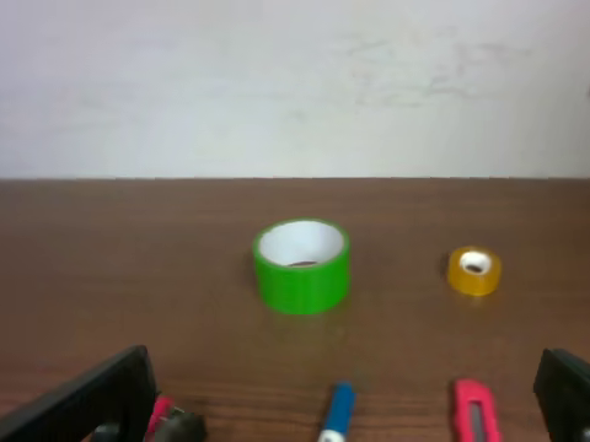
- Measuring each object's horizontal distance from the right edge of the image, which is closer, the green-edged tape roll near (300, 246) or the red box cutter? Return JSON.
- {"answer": "the red box cutter"}
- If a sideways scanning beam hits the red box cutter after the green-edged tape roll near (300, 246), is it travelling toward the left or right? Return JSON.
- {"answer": "right"}
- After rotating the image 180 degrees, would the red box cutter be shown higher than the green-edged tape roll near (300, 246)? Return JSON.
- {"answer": "yes"}
